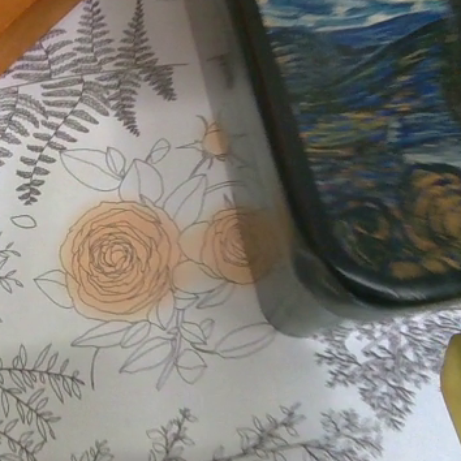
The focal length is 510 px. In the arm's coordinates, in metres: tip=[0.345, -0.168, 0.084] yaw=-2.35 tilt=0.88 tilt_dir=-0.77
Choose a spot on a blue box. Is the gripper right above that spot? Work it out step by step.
Blue box: at (382, 60)
Spot straight below the gripper: (191, 381)
Offset right in the image ≈ 0.036 m
Offset up in the image ≈ 0.050 m
Image right, in the arm's axes = (cos(yaw), sin(yaw)) = (cos(-2.35), sin(-2.35)) = (-0.703, -0.711)
Image up, in the arm's axes = (-sin(yaw), cos(yaw)) = (0.711, -0.703)
Move = offset right × image right + offset up × image up = 0.036 × (-0.703, -0.711) + 0.050 × (0.711, -0.703) = (0.010, -0.061) m
Target = tip + move = (0.345, -0.168) + (0.010, -0.061) = (0.355, -0.229) m
Length of the move = √(0.010² + (-0.061)²) = 0.062 m
Lined up (within 0.02 m)? 0.062 ≥ 0.02, so no
